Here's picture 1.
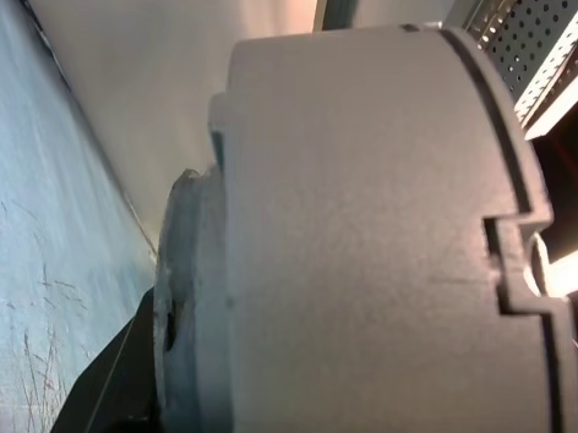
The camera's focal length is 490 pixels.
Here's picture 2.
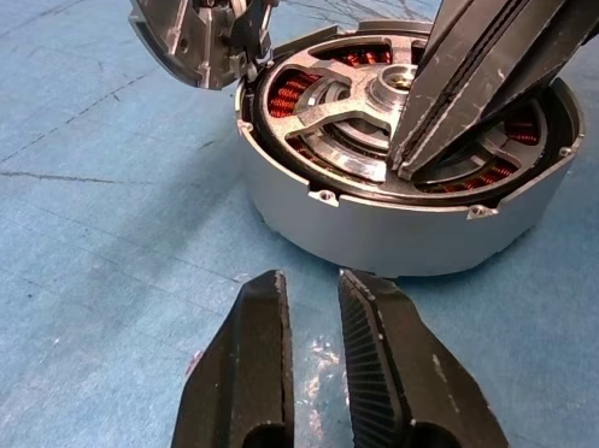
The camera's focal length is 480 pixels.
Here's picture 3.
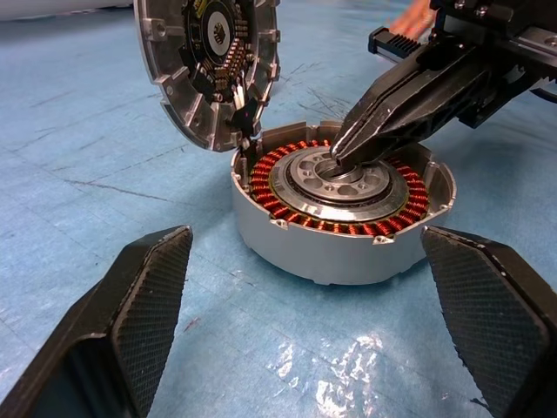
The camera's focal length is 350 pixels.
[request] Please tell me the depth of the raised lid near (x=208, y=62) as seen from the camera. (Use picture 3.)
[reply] 134 mm
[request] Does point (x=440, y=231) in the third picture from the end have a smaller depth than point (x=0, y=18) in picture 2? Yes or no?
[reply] Yes
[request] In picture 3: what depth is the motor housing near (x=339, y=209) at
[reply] 133 mm
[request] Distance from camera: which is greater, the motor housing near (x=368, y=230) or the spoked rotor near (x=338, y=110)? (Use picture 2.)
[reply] The spoked rotor
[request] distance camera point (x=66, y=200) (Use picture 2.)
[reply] 155 mm
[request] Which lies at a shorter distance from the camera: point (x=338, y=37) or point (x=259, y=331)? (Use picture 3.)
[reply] Point (x=259, y=331)
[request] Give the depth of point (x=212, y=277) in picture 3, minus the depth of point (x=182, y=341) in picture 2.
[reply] 20 mm
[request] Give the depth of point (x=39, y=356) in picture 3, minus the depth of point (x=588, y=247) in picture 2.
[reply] -90 mm
